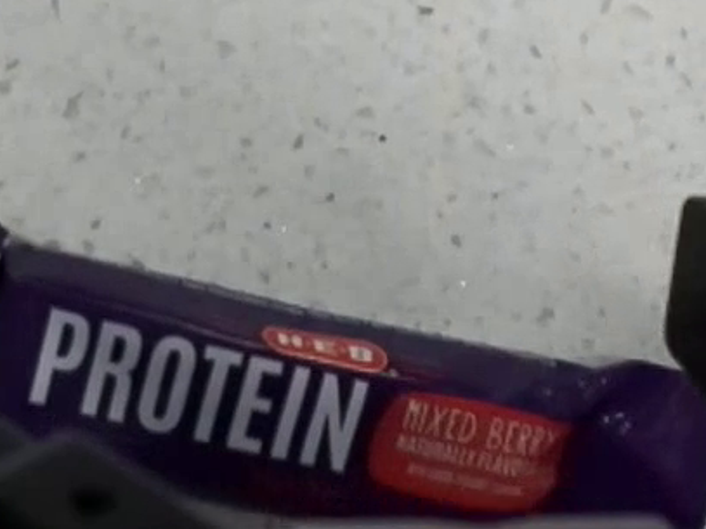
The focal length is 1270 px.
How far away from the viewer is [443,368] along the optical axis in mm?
232

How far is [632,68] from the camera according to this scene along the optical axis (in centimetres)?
23.7

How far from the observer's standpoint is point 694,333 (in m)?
0.168

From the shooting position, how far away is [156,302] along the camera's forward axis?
21.8 centimetres

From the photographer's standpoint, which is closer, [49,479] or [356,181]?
[49,479]

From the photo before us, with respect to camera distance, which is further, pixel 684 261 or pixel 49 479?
pixel 684 261

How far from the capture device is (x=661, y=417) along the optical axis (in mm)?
244

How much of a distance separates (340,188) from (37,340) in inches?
2.41

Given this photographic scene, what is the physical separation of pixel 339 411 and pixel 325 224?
33mm

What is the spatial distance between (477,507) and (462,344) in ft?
0.093

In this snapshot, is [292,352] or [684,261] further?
[292,352]

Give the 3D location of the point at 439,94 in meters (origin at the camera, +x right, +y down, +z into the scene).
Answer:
(0.015, -0.030, 0.231)

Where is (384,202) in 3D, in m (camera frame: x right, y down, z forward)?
(0.005, -0.011, 0.235)

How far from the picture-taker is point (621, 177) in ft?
0.796

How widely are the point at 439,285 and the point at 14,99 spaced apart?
8.5 cm

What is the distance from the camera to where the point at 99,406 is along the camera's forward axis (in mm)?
217

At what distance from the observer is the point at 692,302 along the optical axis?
168 millimetres

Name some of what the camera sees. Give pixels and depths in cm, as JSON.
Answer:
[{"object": "purple chocolate bar", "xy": [264, 368], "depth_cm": 22.1}]
